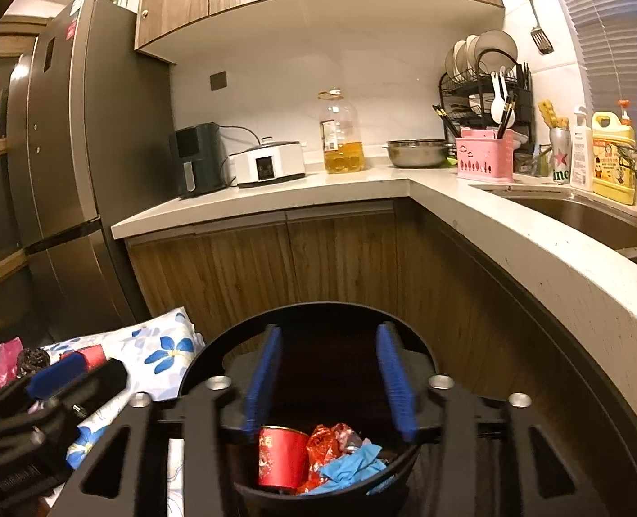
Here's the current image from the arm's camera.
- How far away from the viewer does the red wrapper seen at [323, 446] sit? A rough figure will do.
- 30 centimeters.
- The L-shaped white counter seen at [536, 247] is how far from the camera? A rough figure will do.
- 18 centimeters.
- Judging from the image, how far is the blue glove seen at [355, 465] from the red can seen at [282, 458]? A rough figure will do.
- 10 centimeters.
